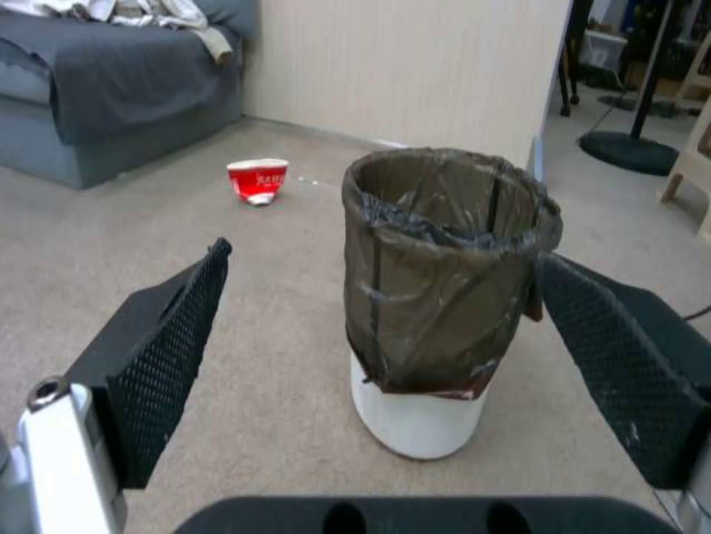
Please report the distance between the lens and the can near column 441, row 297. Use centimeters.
34.8 centimetres
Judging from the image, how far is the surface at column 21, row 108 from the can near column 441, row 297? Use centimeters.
107.3 centimetres
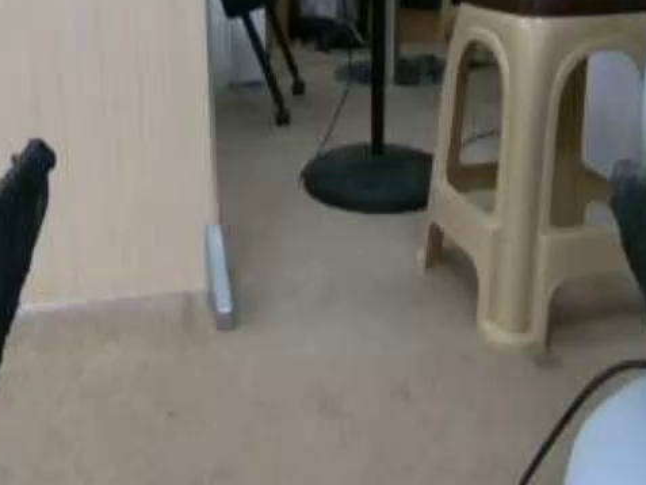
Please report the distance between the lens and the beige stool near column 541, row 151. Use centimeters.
107.2 centimetres
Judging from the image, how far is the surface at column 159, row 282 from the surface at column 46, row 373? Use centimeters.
26.0 centimetres
